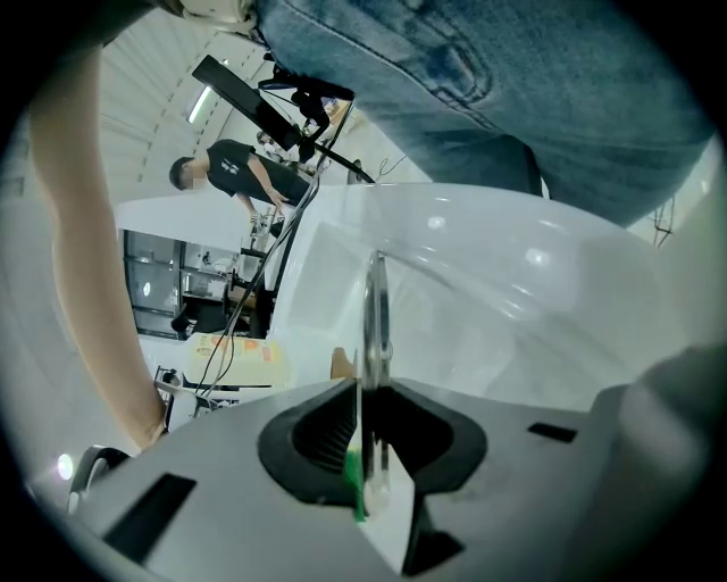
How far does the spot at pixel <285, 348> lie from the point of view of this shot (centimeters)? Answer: 35.6 cm
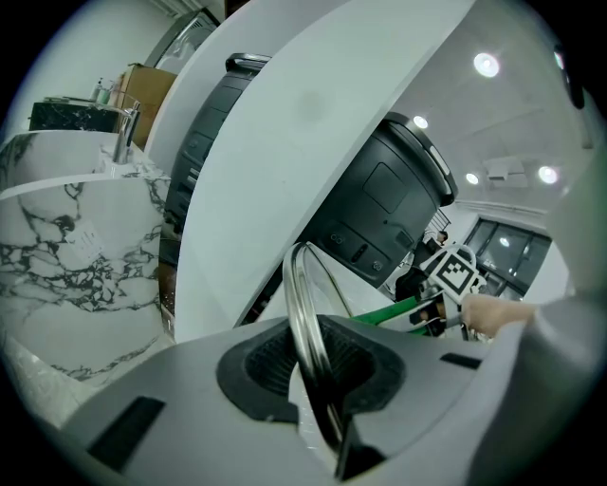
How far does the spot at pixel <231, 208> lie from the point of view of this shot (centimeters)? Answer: 22.6 cm
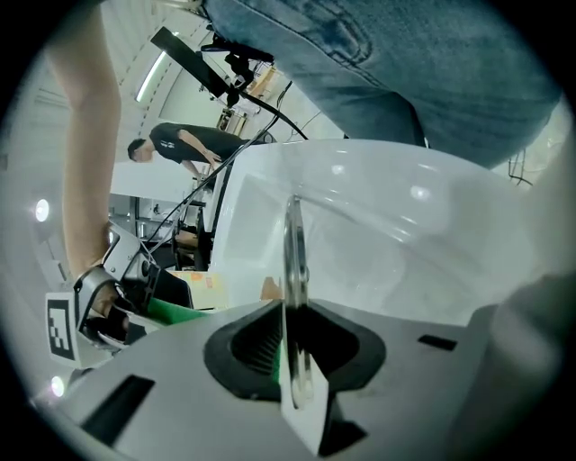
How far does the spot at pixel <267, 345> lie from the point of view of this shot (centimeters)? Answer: 7.3 cm
